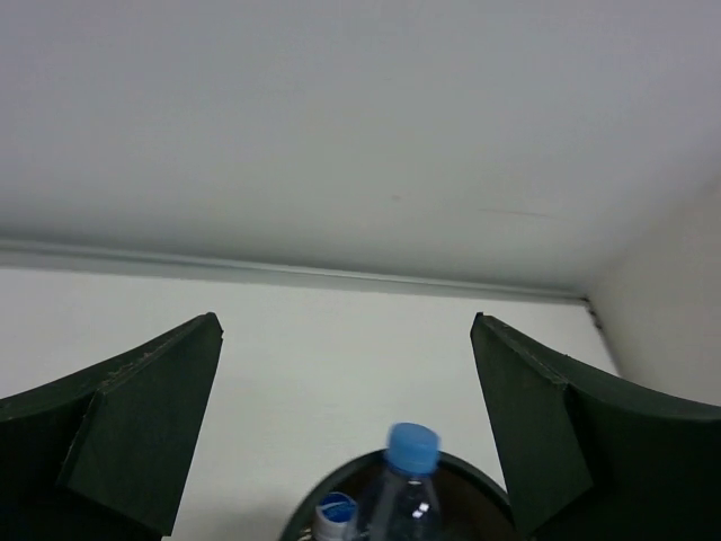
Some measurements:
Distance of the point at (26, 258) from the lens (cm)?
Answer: approx. 54.0 cm
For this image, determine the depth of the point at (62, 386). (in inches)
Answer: approx. 3.5 in
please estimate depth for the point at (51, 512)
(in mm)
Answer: approx. 72 mm
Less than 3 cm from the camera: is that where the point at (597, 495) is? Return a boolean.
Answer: false
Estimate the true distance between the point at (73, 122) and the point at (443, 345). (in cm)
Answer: approx. 54.1 cm
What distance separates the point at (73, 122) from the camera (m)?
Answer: approx. 0.455 m
